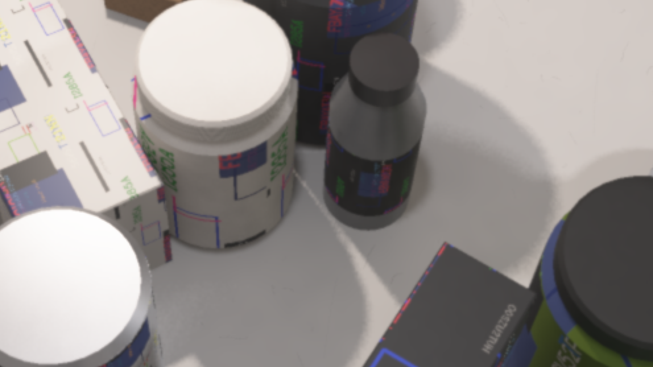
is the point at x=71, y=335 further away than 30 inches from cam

no

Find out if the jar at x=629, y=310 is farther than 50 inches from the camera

no

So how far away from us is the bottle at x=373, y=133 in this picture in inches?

24.1

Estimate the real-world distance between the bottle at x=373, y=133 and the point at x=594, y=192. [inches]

4.0

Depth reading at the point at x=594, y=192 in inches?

22.3

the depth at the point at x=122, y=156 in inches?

24.2

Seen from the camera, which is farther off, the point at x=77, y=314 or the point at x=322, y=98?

point at x=322, y=98

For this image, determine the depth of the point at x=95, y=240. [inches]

21.9

